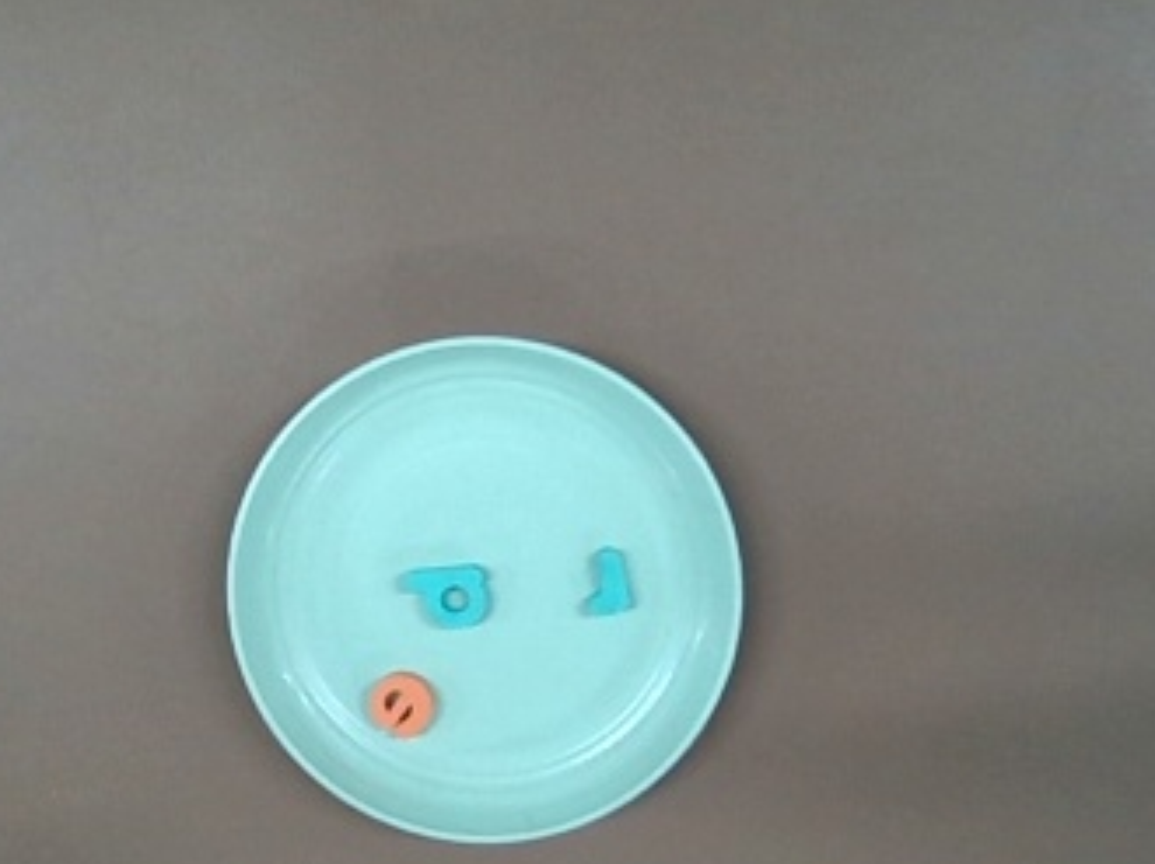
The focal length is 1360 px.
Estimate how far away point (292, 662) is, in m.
0.55
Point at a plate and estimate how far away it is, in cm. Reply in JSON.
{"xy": [481, 547], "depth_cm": 54.0}
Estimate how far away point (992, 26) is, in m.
0.49
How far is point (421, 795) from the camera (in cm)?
55.3
